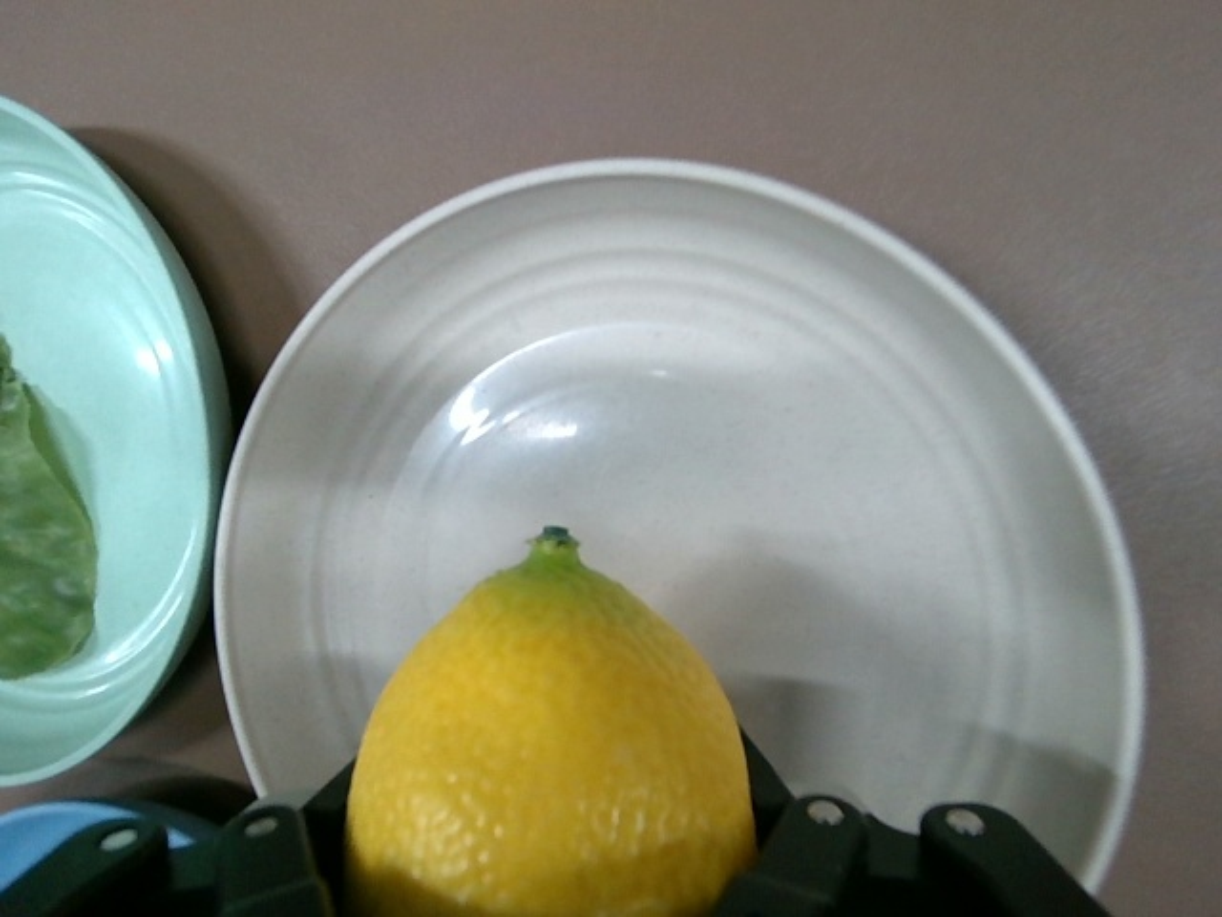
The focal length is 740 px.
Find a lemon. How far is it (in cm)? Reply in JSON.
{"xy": [554, 765], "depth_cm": 9.7}
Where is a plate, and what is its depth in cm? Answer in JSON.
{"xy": [684, 363], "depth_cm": 16.7}
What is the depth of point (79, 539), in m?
0.227
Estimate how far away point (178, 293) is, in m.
0.195
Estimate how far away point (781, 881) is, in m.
0.089
